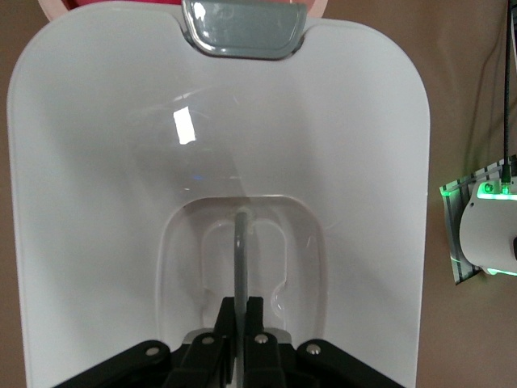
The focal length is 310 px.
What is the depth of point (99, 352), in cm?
18.3
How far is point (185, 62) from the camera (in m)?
0.172
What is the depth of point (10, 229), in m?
0.316
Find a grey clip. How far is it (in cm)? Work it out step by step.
Position in the image: (237, 28)
Edges: (187, 25), (302, 32)
Size in pixels = √((302 - 187)² + (32 - 25)²) = 115 px
Actual size ≈ 6.4 cm
Distance from the camera = focal length × actual size / size in pixels = 310 × 6.4 / 115 = 17.3 cm
